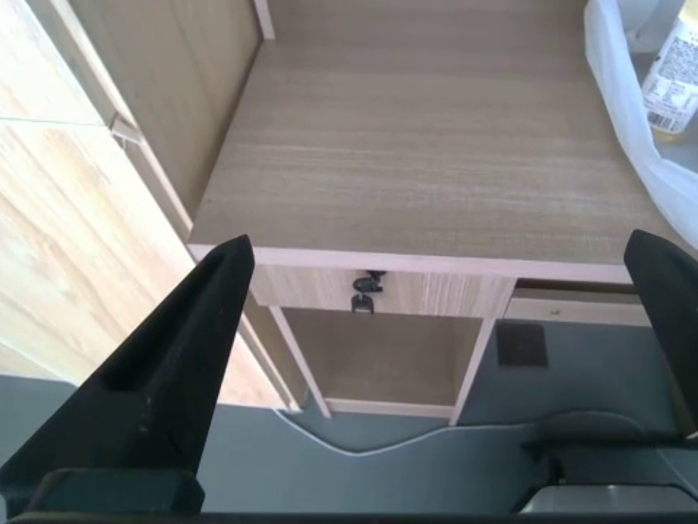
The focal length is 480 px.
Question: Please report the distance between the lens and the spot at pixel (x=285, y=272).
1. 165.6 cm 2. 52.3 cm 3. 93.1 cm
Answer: 2. 52.3 cm

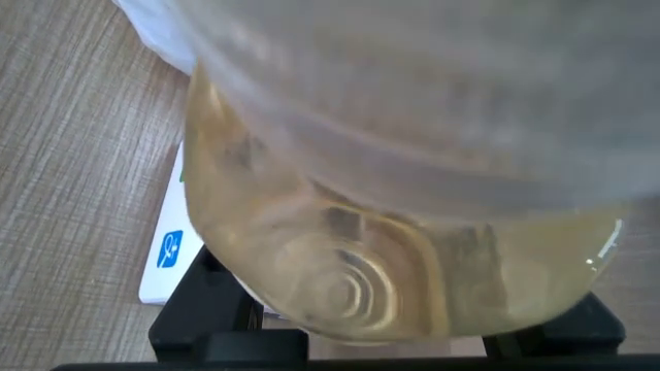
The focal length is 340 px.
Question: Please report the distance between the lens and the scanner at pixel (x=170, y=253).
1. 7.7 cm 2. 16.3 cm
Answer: 2. 16.3 cm

